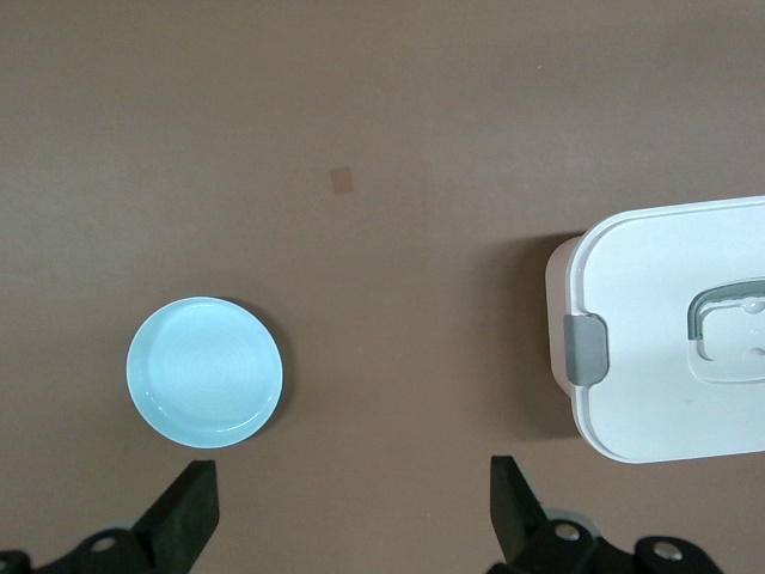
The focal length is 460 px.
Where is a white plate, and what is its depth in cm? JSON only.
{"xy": [203, 359], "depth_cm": 56.4}
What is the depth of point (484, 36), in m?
0.53
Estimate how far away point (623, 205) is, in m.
0.55
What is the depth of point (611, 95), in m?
0.54
